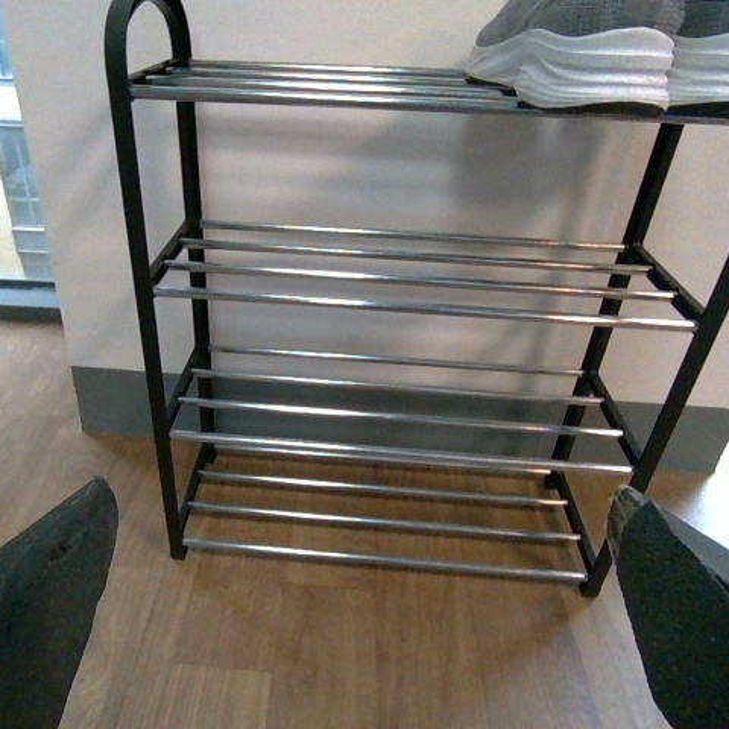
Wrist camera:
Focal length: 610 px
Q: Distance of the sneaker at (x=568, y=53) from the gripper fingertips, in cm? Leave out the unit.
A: 37.2
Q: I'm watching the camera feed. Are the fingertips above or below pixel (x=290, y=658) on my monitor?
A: above
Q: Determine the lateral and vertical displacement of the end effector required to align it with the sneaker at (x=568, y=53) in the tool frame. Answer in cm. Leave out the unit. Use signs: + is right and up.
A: 15.3, 5.5
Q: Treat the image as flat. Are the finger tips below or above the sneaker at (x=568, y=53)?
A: below
